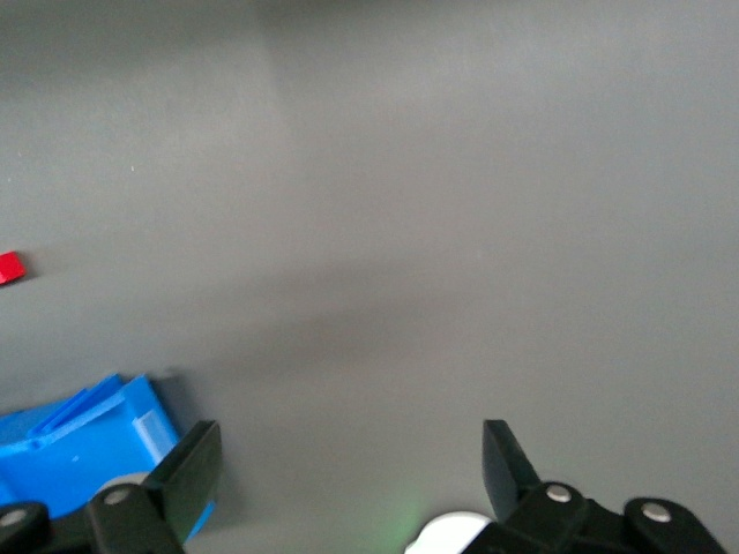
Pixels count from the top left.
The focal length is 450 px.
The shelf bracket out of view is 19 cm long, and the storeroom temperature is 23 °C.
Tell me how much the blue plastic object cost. Can't tell from the photo.
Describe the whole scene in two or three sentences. A plain grey surface fills most of the view, with soft shadows across it. A blue plastic object sits at the lower left, partly behind a black gripper finger, and a small piece of something red pokes in at the left edge. A second black finger is at the lower right, next to a white rounded object at the bottom edge.
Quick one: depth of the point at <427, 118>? Roughly 521 mm
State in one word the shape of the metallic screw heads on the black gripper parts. Round
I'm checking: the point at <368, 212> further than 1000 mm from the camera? Nope
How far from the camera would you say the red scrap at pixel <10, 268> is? Roughly 602 mm
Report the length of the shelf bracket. The shelf bracket is 19 cm long.
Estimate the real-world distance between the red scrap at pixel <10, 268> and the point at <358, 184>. Roughly 488 mm
